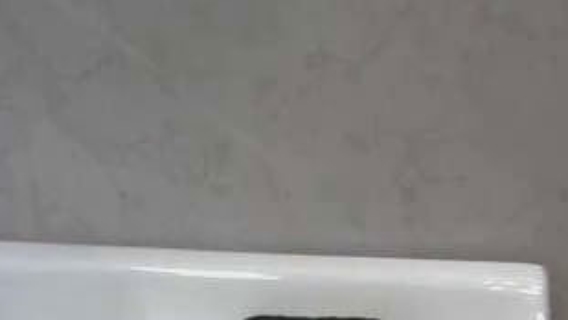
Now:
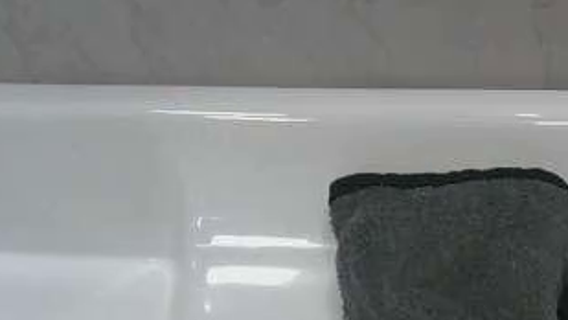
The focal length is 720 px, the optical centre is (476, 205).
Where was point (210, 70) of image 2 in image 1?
[174, 237]
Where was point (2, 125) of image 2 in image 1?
[20, 275]
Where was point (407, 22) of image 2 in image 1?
[314, 210]
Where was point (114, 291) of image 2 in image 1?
out of view
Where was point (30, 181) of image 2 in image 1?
[36, 314]
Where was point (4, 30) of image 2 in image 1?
[28, 206]
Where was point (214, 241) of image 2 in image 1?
out of view
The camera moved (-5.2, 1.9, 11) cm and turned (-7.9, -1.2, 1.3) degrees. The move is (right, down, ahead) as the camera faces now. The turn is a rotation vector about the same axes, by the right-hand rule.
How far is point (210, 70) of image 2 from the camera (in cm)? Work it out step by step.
Same point in image 1: (174, 237)
Lens distortion: small
Corrected for the turn = (174, 237) rotated by (7.9, 1.2, -1.3) degrees = (190, 144)
Shift in y = 144 − 70 = 74 px
Pixels from centre = 144 − 205 = -61 px
Depth = (focal length × move down − pixels from centre × move ahead) / shift = (720 × 1.9 − (-61) × 11) / 74 = (1368 − (-671)) / 74 = 2039 / 74 = 27.6 cm
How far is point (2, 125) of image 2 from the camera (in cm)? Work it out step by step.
Same point in image 1: (20, 275)
Lens distortion: too large to triangulate
Depth by eye ≈ 26.3 cm
